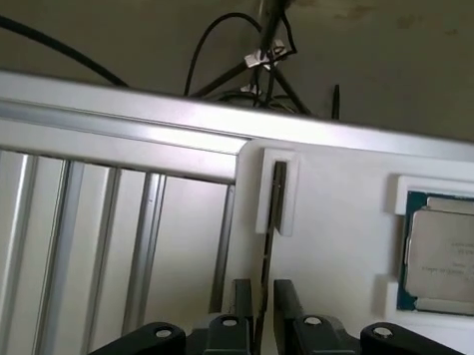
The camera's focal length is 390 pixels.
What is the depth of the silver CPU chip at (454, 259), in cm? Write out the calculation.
Physical span ≈ 3.9 cm
Edge pixels: (450, 303), (460, 214)
Span in the image = √((460 − 450)² + (303 − 214)²) = 90 px
Distance = focal length × physical span / span in the image = 390 × 3.9 / 90 = 16.9 cm
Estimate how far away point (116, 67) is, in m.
1.05
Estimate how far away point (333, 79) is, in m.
1.06
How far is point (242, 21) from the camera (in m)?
1.07
